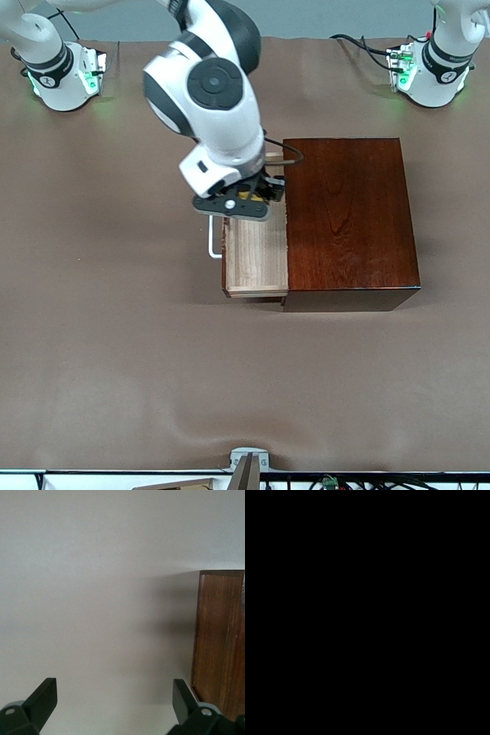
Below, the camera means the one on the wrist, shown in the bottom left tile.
Need the left-right offset of the box at (x=243, y=643) wrt the fingertips.
[A] 214 mm right
[B] 214 mm left

[A]

How much approach distance remains between the fingertips and the box at (x=243, y=643)?
[A] 101 mm
[B] 56 mm
[C] 182 mm
[D] 31 mm

[C]

